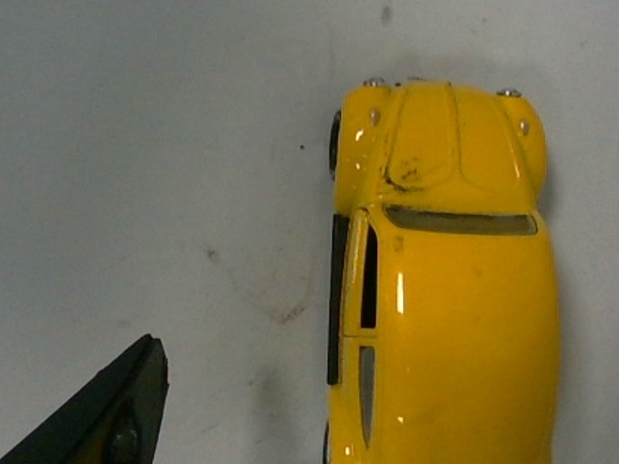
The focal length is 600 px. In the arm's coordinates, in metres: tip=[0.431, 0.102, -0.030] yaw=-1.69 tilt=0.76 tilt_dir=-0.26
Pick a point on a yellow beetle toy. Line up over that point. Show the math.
Yellow beetle toy: pixel (447, 321)
Spot straight below the gripper: (378, 340)
Error right in the image ≈ 0.011 m
Error up in the image ≈ 0.003 m
Image right, in the arm's axes = (cos(yaw), sin(yaw)) = (cos(-1.69), sin(-1.69)) = (-0.119, -0.993)
Image up, in the arm's axes = (-sin(yaw), cos(yaw)) = (0.993, -0.119)
Move = error right * image right + error up * image up = 0.011 * (-0.119, -0.993) + 0.003 * (0.993, -0.119) = (0.002, -0.011) m
Target = tip + move = (0.431, 0.102) + (0.002, -0.011) = (0.433, 0.091) m
Distance to move = sqrt(0.002^2 + (-0.011)^2) = 0.011 m
Lined up to begin with (within 0.02 m)? 0.011 < 0.02, so yes
